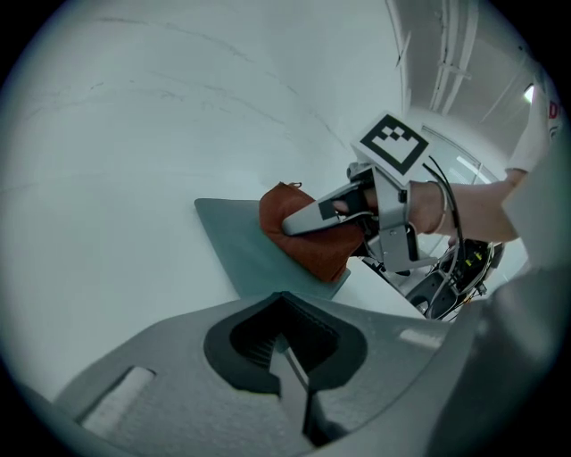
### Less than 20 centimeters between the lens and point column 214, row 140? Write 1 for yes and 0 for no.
0

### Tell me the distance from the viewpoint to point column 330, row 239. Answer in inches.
approximately 5.9 inches

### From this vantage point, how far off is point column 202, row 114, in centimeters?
approximately 20.9 centimeters

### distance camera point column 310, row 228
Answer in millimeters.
approximately 149 millimeters

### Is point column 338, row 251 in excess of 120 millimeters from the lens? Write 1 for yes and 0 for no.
1

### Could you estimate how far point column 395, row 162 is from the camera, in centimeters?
approximately 8.9 centimeters

